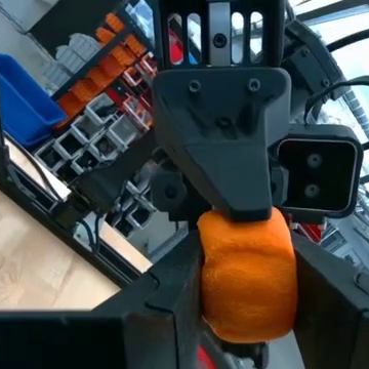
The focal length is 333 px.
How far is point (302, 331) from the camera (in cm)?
8.4
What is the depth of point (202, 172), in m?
0.10
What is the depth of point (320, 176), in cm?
19.2
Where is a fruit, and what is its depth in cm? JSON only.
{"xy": [247, 277], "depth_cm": 8.4}
